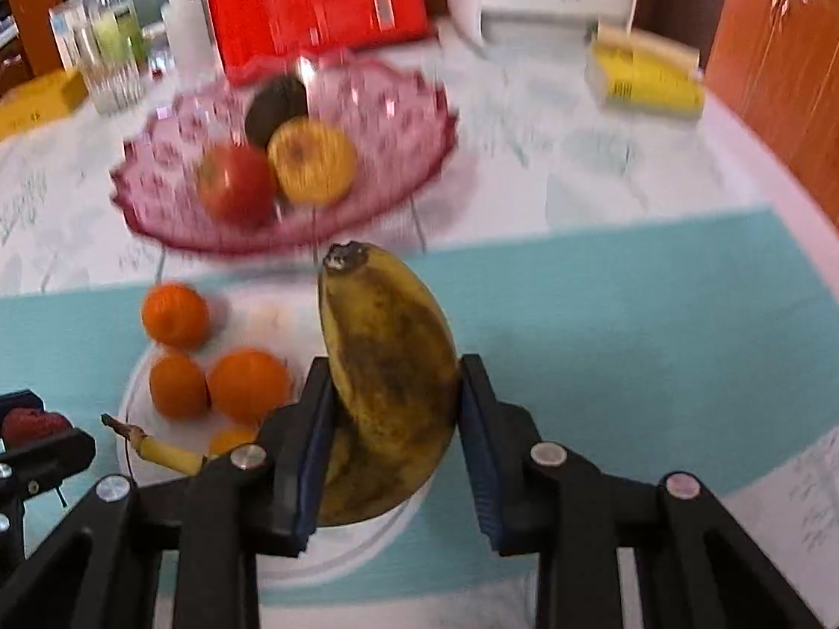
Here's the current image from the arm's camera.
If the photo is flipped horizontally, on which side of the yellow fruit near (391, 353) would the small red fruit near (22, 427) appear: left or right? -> Right.
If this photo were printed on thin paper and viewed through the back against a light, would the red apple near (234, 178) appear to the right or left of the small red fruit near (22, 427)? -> Left.
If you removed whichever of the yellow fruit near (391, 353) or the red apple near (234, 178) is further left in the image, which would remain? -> The yellow fruit.
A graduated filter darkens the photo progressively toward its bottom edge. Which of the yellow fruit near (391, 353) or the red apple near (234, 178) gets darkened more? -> The yellow fruit.
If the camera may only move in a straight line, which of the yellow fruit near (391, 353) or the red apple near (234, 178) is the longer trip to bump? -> The red apple.
